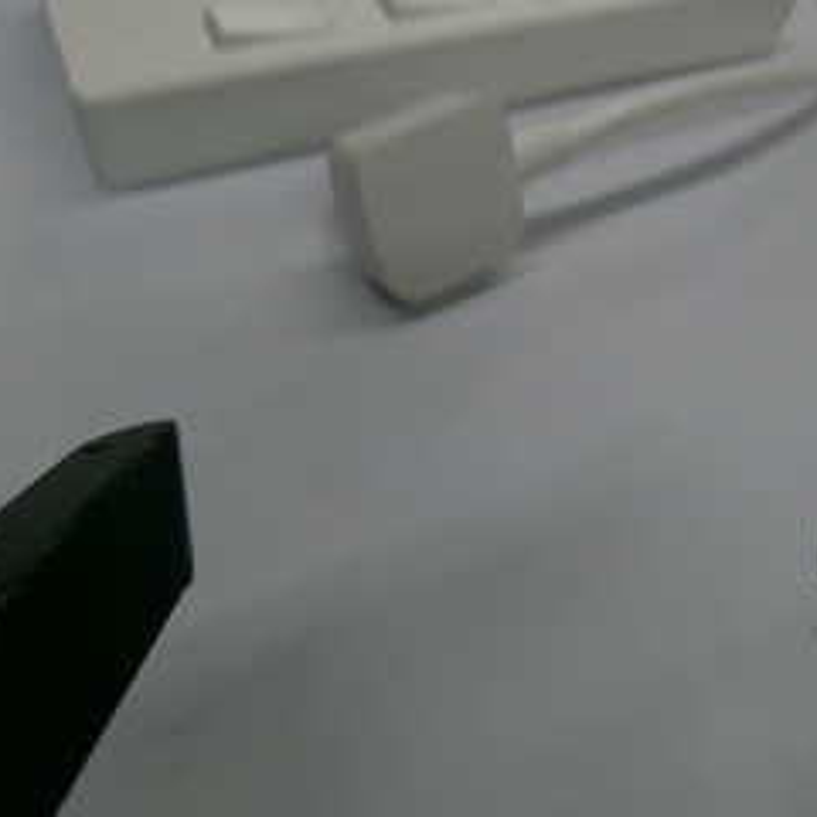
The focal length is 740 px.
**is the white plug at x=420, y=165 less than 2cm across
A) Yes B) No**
B

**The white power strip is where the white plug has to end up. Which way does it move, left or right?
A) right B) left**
B

